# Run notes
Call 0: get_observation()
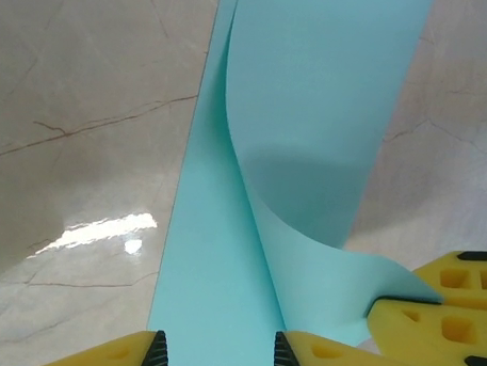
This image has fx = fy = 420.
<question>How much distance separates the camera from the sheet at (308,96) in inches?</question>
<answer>5.7</answer>
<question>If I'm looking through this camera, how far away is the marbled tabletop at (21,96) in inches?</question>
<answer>3.4</answer>
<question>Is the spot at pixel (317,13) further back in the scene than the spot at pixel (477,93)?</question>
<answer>No.</answer>
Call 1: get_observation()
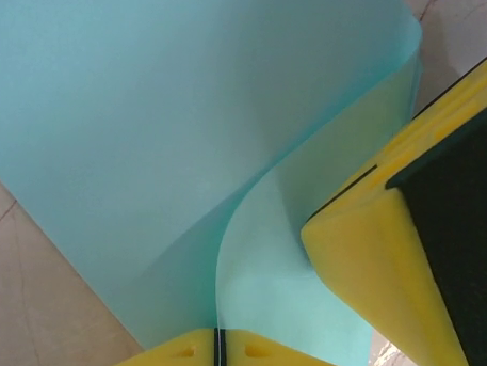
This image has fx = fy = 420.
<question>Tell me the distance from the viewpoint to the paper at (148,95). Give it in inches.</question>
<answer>3.3</answer>
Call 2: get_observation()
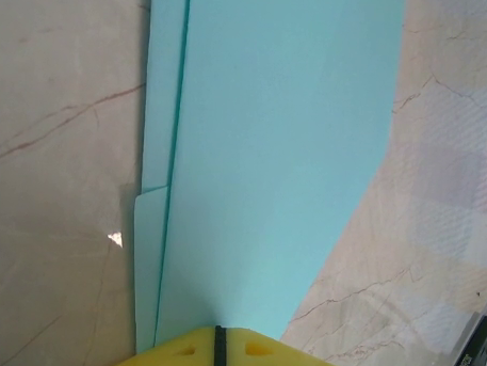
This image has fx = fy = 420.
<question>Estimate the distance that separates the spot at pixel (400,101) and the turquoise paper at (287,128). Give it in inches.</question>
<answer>2.6</answer>
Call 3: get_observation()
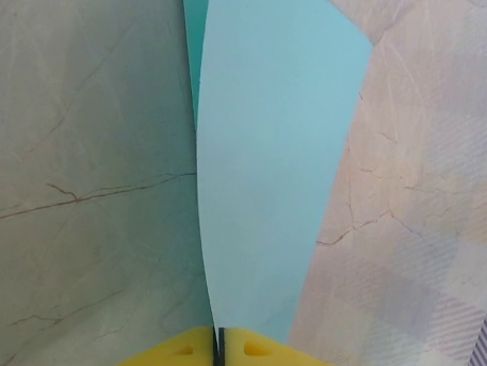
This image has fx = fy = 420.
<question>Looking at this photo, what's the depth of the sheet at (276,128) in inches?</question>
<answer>5.1</answer>
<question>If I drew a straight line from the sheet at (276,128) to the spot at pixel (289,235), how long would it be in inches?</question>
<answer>1.7</answer>
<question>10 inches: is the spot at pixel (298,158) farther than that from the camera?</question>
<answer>No.</answer>
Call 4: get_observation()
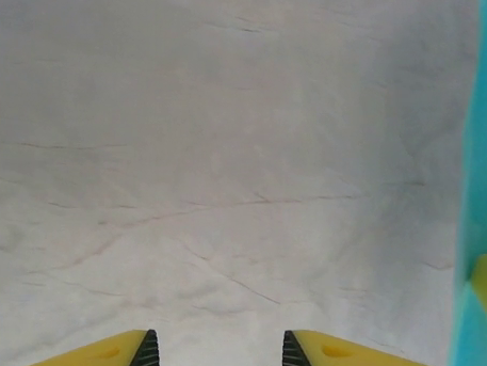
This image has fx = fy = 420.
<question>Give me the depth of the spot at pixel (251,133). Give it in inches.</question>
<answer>7.8</answer>
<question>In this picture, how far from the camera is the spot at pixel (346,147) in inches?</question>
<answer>8.7</answer>
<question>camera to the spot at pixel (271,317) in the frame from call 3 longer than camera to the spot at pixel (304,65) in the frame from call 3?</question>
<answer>Yes.</answer>
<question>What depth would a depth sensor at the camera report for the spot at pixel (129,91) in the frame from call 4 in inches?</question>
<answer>6.9</answer>
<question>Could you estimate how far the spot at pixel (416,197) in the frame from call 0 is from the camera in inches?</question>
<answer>8.9</answer>
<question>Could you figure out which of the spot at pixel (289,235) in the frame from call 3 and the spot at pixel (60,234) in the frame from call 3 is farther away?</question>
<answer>spot at pixel (289,235) in the frame from call 3</answer>
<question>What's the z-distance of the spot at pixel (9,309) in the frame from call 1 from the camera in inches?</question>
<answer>3.0</answer>
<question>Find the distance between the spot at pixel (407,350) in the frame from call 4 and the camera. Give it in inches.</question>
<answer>9.4</answer>
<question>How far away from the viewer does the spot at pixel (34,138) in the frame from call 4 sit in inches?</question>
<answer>6.3</answer>
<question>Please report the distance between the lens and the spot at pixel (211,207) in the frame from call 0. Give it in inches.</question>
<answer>5.3</answer>
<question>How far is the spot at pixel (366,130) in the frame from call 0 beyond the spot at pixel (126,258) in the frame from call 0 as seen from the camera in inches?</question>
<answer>2.2</answer>
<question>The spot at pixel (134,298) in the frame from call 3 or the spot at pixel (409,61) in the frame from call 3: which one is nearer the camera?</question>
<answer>spot at pixel (134,298) in the frame from call 3</answer>
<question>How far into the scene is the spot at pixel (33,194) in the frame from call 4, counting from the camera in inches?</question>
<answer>6.3</answer>
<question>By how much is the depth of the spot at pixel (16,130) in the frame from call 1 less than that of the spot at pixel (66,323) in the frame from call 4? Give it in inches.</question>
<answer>3.6</answer>
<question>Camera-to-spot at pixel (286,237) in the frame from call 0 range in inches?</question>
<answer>5.5</answer>
